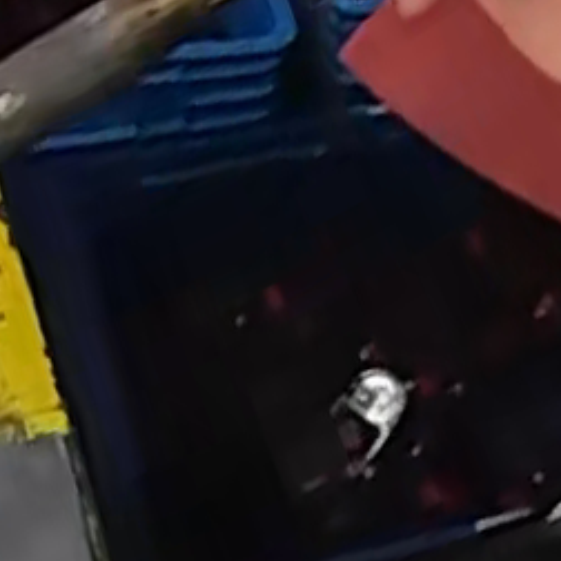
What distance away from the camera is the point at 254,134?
3.377ft

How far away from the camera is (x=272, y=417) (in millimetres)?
1116

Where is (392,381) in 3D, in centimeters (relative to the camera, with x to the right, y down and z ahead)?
(9.3, 8.3, 116.3)

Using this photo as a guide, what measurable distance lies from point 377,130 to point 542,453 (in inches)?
11.44

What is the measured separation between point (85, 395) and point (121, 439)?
4.6cm

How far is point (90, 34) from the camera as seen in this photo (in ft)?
1.026

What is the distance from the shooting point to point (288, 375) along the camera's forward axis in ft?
3.679

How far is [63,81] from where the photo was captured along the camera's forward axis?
0.312 m

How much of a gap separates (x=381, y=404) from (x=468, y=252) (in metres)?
0.146

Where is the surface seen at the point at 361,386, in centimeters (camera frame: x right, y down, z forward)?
(6.7, 8.6, 115.5)

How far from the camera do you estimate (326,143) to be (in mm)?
1068

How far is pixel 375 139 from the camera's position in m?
1.089

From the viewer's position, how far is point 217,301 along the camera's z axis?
3.542 ft

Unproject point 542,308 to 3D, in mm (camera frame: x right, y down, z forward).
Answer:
(219, 23, 1176)

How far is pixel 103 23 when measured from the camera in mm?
313

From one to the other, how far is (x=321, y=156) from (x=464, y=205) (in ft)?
0.510

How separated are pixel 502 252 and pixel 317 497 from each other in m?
0.257
